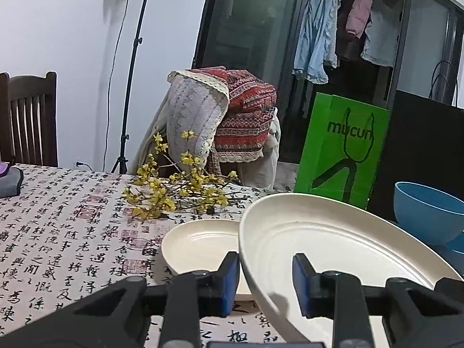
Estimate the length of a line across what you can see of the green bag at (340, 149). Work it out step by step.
Actual size ≈ 19.2 cm
Opposite edges: (305, 141), (379, 159)
Apparent size = √((379 - 305)² + (159 - 141)²) = 76 px
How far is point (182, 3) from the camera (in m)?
1.637
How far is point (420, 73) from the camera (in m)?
2.415
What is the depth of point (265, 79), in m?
2.124
